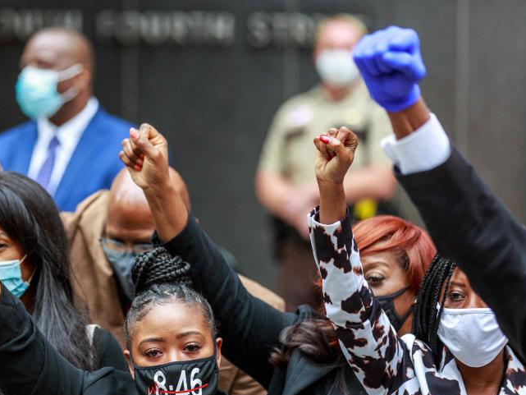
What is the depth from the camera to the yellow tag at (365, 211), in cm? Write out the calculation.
Edges: (353, 209), (377, 209)
Actual size parallel to the image plane ≈ 14.1 cm
Size in the image = 377 − 353 = 24 px
Focal length ≈ 2230 px
Distance = focal length × actual size / size in the image = 2230 × 14.1 / 24 = 1310.1 cm
